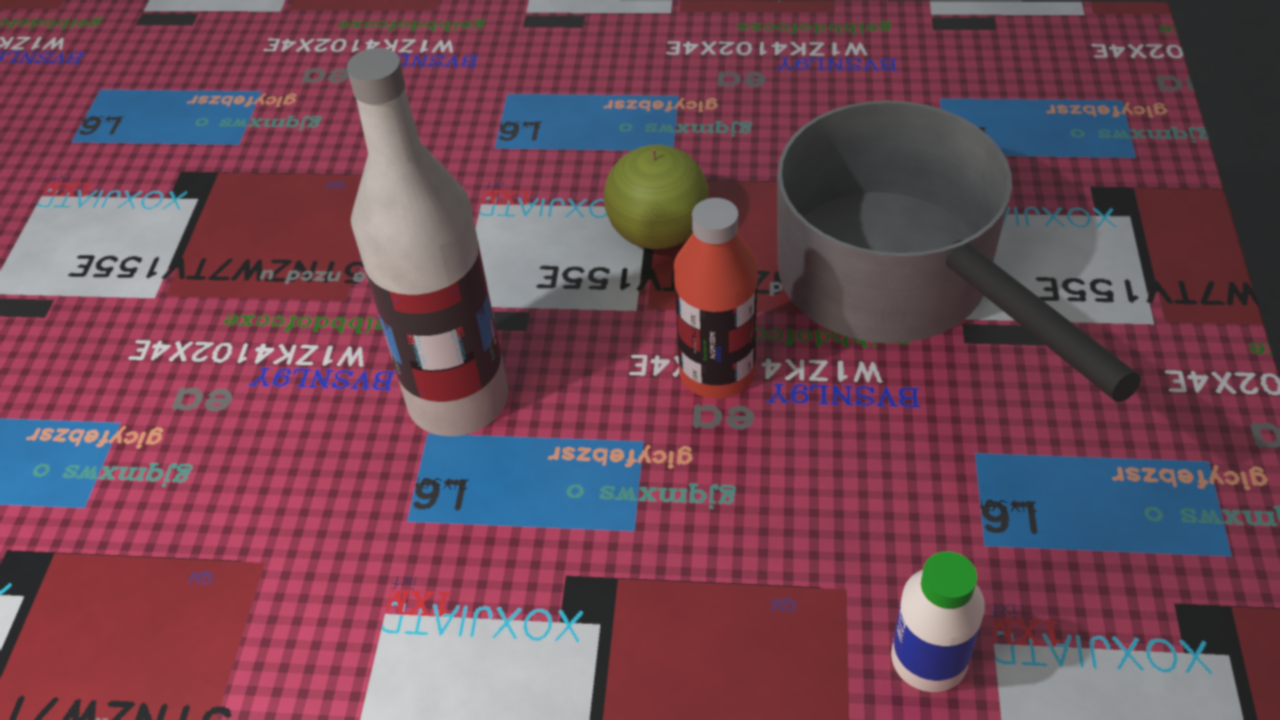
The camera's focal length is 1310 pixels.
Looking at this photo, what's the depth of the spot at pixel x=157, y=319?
1041 mm.

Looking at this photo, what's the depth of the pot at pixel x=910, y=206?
1073 mm.

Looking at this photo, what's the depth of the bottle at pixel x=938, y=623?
748 mm.

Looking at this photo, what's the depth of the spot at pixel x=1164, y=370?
954 mm.

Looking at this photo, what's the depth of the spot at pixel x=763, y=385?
965 mm.

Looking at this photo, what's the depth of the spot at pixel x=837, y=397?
954 mm.

